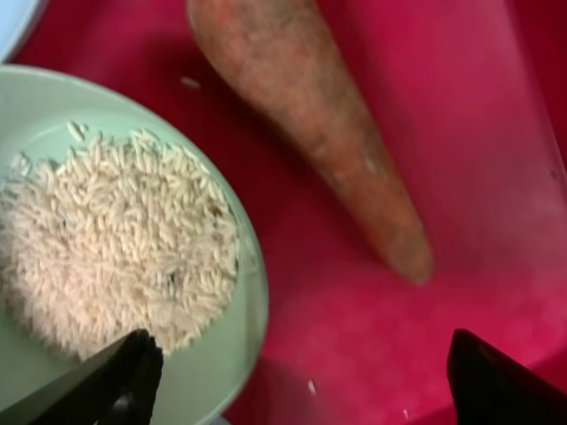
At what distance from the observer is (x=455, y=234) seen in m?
0.152

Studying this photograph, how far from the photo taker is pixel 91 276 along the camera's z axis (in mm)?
139

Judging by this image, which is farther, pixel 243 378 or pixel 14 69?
pixel 243 378

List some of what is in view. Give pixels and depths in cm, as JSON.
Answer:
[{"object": "orange carrot", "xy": [315, 131], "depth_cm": 11.3}]

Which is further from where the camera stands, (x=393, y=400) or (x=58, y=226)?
(x=393, y=400)

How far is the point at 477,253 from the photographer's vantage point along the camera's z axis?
0.510 feet

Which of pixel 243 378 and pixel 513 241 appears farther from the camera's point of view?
pixel 513 241

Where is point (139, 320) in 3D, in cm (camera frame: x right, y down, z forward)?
(-5.3, 4.0, 14.4)

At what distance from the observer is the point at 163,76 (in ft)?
0.436

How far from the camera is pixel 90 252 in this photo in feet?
0.450

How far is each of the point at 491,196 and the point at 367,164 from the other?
2.50 inches

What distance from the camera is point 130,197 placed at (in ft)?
0.439

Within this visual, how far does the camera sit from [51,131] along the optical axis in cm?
12.9

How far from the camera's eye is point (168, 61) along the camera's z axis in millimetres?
132

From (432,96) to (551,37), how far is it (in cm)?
4.2

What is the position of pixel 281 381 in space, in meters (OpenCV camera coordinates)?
(-0.001, 0.078, 0.175)

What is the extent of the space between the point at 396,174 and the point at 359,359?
0.091 m

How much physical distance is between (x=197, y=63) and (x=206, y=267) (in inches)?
2.79
